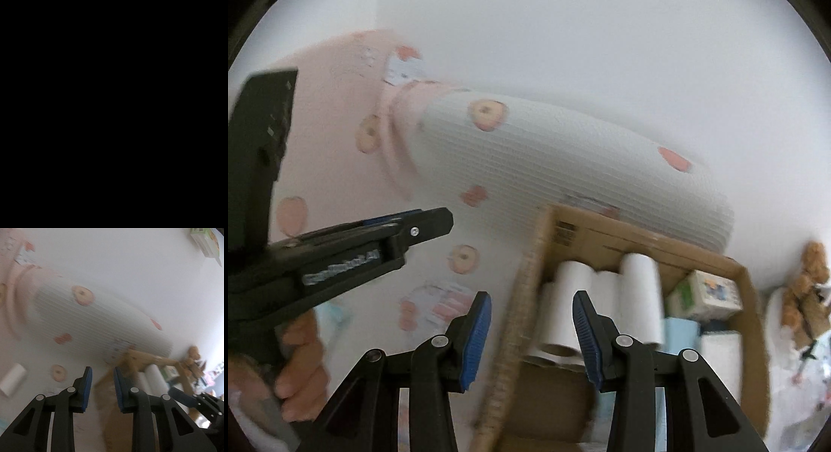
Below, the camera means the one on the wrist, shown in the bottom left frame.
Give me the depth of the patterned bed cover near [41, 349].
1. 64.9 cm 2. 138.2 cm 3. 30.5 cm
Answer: 3
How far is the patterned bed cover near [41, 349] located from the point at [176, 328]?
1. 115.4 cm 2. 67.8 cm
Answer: 2
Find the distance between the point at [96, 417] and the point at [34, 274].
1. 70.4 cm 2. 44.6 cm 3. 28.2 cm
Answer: 2
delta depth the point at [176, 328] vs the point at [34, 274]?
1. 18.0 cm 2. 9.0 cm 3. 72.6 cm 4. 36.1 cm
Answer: 4
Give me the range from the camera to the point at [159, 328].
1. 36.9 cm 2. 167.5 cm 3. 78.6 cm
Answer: 1
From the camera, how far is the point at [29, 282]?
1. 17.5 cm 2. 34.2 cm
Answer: 1
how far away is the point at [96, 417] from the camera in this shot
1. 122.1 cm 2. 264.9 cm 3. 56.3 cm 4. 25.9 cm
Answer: 4
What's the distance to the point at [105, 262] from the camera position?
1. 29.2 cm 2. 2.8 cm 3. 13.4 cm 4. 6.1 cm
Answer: 1
